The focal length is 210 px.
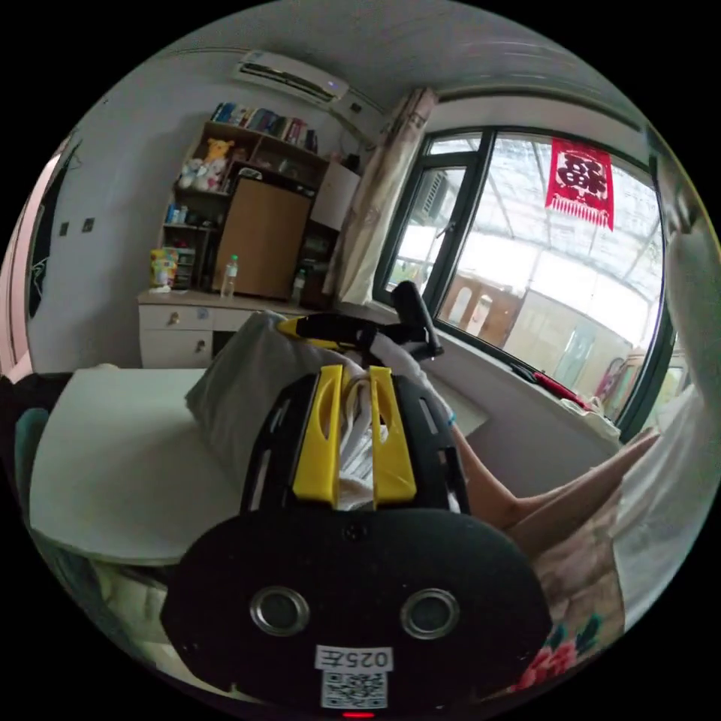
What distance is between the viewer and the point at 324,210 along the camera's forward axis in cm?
119.7

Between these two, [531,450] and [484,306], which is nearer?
[531,450]

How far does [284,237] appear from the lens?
1144mm

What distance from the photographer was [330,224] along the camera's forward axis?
1.27m

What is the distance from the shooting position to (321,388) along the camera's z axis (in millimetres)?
103

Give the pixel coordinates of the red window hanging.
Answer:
(577, 180)

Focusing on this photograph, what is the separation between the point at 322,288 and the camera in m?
1.41

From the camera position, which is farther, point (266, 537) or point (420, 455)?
point (420, 455)

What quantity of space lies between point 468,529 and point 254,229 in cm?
147.4

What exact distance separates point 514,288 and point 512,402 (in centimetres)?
70.5

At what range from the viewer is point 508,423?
792 mm

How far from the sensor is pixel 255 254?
108.0 cm

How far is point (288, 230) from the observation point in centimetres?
114.2

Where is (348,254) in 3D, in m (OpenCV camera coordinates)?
(-0.094, -0.712, 1.211)

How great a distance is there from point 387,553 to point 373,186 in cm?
152.7

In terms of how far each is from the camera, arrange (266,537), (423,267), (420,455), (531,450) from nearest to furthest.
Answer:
1. (266,537)
2. (420,455)
3. (531,450)
4. (423,267)

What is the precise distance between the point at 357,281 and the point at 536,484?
1.44 m

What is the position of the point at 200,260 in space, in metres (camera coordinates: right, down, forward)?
(-1.020, -0.667, 0.977)
